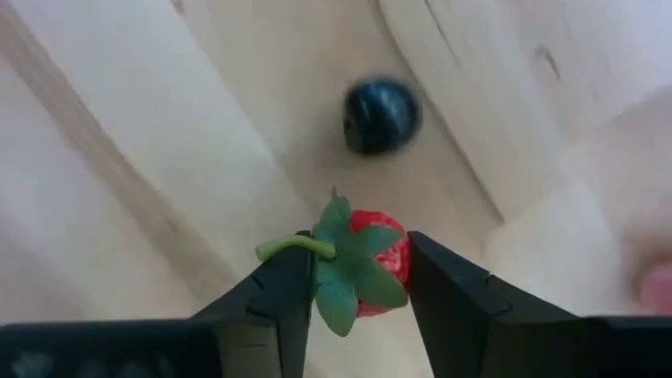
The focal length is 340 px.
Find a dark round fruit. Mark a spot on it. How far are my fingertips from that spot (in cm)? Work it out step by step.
Where the fingertips would meet: at (367, 247), depth ~ 10.9 cm
Dark round fruit: at (381, 117), depth ~ 9.9 cm
Ahead = object depth - fingertip depth = 9.9 - 10.9 = -1.0 cm
Right of the fingertips ~ 0.3 cm
Down from the fingertips ~ -3.9 cm
Total distance = sqrt(ahead**2 + right**2 + down**2) = sqrt((-1.0)**2 + 0.3**2 + (-3.9)**2) = 4.0 cm
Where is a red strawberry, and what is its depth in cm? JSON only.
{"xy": [393, 257], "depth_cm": 8.9}
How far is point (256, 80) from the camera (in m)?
0.114
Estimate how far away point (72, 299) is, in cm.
12.9
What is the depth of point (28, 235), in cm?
12.4
